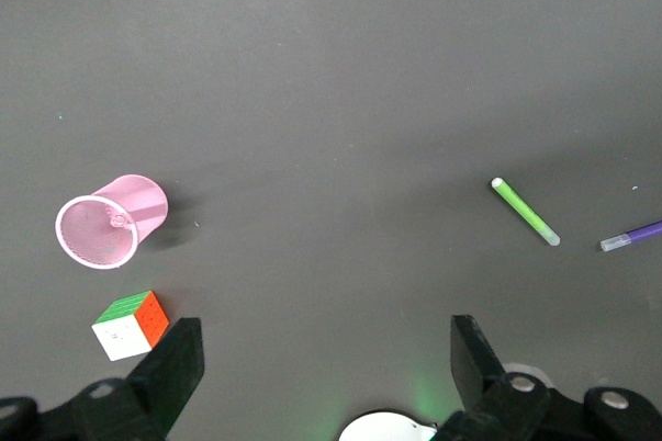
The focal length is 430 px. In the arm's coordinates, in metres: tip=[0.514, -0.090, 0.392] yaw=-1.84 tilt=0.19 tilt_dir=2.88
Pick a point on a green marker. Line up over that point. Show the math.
Green marker: pixel (498, 183)
Spot straight below the gripper: (345, 147)
Error right in the image ≈ 0.196 m
Error up in the image ≈ -0.050 m
Image right, in the arm's axes = (cos(yaw), sin(yaw)) = (cos(-1.84), sin(-1.84)) = (-0.266, -0.964)
Image up, in the arm's axes = (-sin(yaw), cos(yaw)) = (0.964, -0.266)
Move = error right × image right + error up × image up = 0.196 × (-0.266, -0.964) + (-0.050) × (0.964, -0.266) = (-0.100, -0.176) m
Target = tip + move = (0.514, -0.090) + (-0.100, -0.176) = (0.414, -0.266) m
Distance to move = √((-0.100)² + (-0.176)²) = 0.202 m
Already lined up (within 0.02 m)? 0.202 ≥ 0.02, so no
